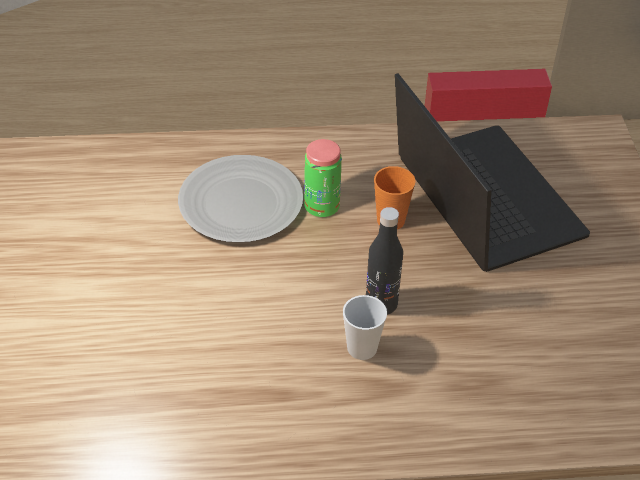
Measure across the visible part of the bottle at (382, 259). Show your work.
Physical size ≈ 5.7 cm
Edge pixels: (368, 258), (401, 262)
Apparent size = sqrt((401 - 368)^2 + (262 - 258)^2) = 33 px
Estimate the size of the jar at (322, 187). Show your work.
Physical size ≈ 15.7 cm
Edge pixels: (322, 216), (323, 139)
Apparent size = sqrt((323 - 322)^2 + (216 - 139)^2) = 77 px
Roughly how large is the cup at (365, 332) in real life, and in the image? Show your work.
Physical size ≈ 11.3 cm
Edge pixels: (365, 295), (365, 359)
Apparent size = 359 - 295 = 64 px
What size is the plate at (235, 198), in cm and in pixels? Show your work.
Physical size ≈ 24.5 cm
Edge pixels: (178, 198), (302, 198)
Apparent size = 302 - 178 = 124 px
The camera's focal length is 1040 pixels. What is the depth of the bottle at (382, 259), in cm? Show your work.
Depth = focal length * physical size / apparent size = 1040 * 5.7 / 33 = 179.6 cm
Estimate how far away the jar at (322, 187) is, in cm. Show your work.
Depth = focal length * physical size / apparent size = 1040 * 15.7 / 77 = 212.1 cm
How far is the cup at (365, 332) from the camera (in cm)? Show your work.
Depth = focal length * physical size / apparent size = 1040 * 11.3 / 64 = 183.6 cm
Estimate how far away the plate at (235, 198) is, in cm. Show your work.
Depth = focal length * physical size / apparent size = 1040 * 24.5 / 124 = 205.5 cm
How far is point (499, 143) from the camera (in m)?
2.189
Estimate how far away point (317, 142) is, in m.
1.973
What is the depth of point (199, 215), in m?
2.032
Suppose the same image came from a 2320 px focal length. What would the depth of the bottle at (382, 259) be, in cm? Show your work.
Depth = focal length * physical size / apparent size = 2320 * 5.7 / 33 = 400.7 cm
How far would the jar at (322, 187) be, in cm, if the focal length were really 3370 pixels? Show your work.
Depth = focal length * physical size / apparent size = 3370 * 15.7 / 77 = 687.1 cm
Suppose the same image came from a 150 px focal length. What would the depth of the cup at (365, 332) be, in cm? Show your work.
Depth = focal length * physical size / apparent size = 150 * 11.3 / 64 = 26.5 cm
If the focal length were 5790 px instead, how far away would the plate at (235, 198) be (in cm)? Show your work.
Depth = focal length * physical size / apparent size = 5790 * 24.5 / 124 = 1144.0 cm
